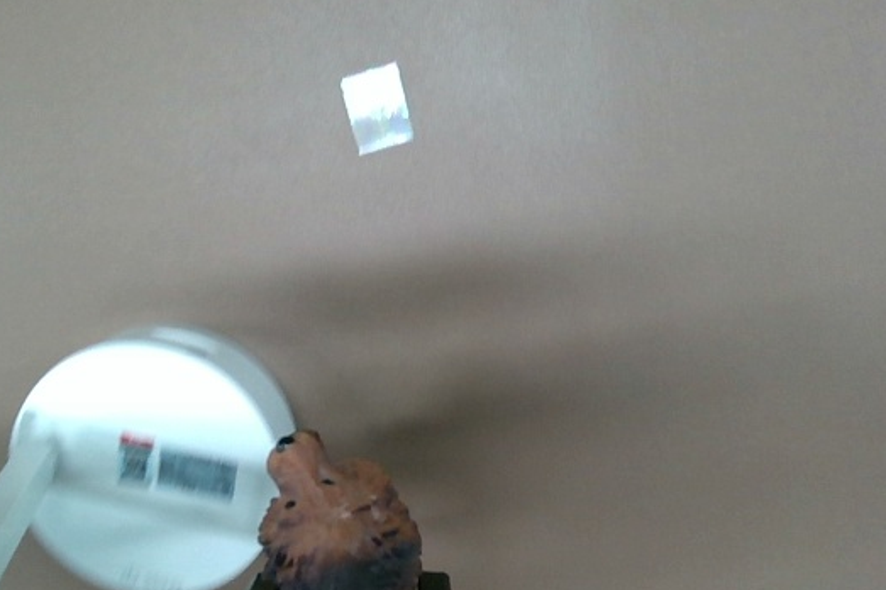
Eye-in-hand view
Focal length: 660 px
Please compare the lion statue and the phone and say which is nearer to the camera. The lion statue.
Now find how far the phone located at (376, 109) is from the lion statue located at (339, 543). 19 cm.
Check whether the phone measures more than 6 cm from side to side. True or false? False.
